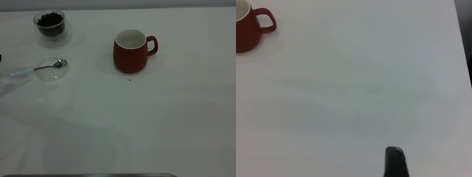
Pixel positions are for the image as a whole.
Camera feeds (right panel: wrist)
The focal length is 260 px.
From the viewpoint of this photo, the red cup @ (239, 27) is 49.7 centimeters away.
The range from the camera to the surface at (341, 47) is 58.8 centimeters.
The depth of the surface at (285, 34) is 59.8 centimeters.
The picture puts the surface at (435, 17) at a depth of 65.7 centimeters.
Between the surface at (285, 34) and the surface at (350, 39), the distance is 14.9 centimeters.
